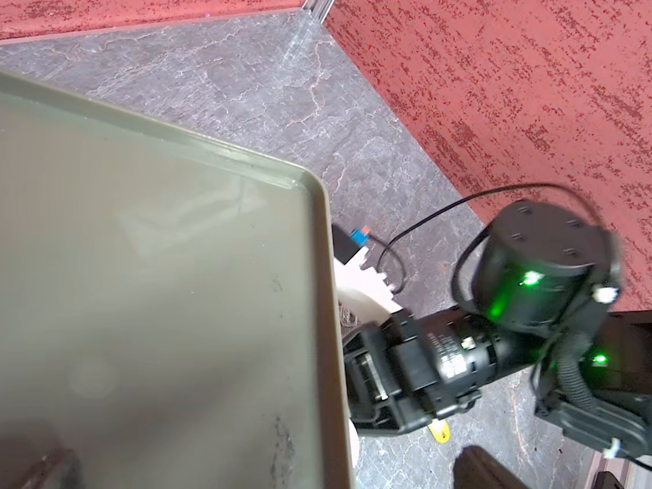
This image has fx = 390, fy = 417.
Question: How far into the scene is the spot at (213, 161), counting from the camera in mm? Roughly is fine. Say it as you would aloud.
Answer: one hundred fifty millimetres

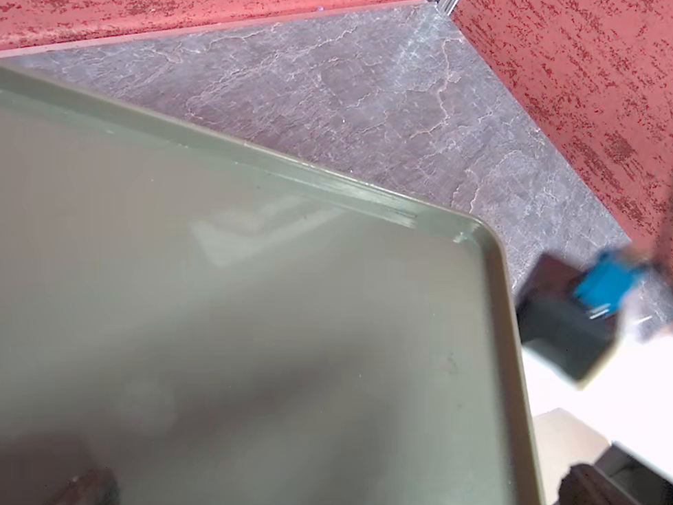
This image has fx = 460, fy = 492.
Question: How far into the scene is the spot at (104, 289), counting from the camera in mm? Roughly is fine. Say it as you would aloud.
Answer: one hundred fifteen millimetres

